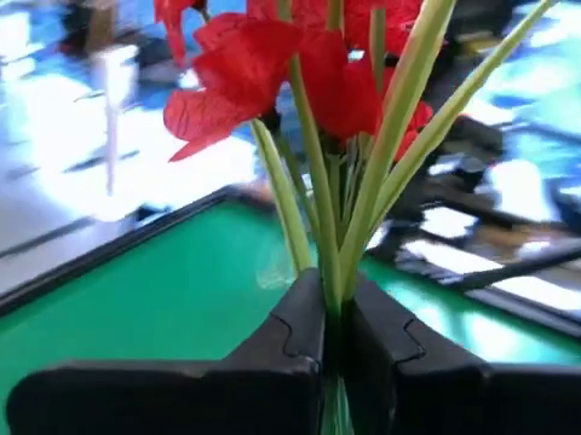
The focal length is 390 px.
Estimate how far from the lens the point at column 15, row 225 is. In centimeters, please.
I'd say 211.3 centimeters.

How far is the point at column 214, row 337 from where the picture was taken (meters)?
I'd estimate 0.499 meters.

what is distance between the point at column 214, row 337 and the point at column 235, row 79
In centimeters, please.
About 45.3 centimeters apart.

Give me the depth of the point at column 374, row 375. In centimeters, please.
Estimated at 6.5 centimeters.

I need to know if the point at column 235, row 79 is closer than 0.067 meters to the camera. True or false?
false

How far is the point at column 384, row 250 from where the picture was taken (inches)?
Its depth is about 29.6 inches.

